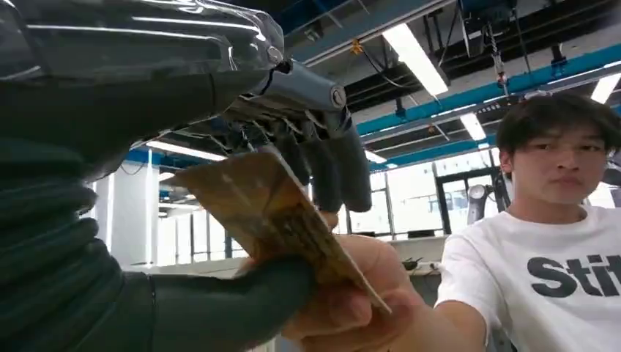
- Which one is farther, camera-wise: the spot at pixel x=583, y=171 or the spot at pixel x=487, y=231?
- the spot at pixel x=487, y=231
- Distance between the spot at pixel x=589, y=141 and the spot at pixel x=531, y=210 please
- 159mm
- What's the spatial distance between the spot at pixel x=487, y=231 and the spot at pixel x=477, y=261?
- 76mm
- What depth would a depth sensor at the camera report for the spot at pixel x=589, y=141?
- 534mm
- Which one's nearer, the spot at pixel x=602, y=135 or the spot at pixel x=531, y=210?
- the spot at pixel x=602, y=135
